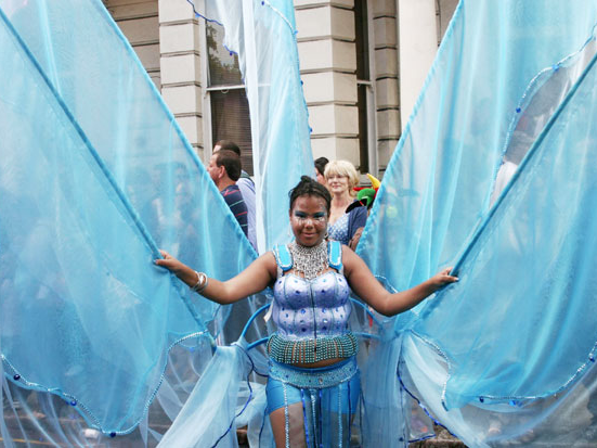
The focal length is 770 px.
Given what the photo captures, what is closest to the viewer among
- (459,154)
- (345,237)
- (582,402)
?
(582,402)

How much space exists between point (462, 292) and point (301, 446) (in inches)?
38.1

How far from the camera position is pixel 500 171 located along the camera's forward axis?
3.47 metres

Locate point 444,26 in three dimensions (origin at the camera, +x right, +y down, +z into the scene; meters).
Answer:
(1.88, -2.54, 9.89)

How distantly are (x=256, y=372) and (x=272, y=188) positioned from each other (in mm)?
979

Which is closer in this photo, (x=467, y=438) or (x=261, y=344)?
(x=467, y=438)

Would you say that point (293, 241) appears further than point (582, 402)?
Yes

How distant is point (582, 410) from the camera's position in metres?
3.01

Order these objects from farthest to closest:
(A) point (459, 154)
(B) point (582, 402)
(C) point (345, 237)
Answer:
(C) point (345, 237) → (A) point (459, 154) → (B) point (582, 402)

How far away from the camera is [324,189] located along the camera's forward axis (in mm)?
3495

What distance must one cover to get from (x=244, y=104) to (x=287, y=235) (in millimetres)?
6480

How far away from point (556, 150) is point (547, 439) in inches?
45.8

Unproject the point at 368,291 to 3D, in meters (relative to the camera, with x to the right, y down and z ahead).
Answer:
(0.32, 0.31, 3.52)

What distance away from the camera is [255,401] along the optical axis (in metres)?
3.79

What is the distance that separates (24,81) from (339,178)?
2506 millimetres

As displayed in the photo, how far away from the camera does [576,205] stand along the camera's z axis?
296 centimetres

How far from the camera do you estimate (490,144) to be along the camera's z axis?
348 centimetres

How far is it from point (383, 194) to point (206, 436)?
1.42m

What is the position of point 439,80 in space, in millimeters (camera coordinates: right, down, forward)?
(676, -687, 3687)

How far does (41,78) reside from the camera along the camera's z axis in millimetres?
2893

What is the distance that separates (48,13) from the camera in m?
3.13

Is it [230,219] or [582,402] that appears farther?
[230,219]

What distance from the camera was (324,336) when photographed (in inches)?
135
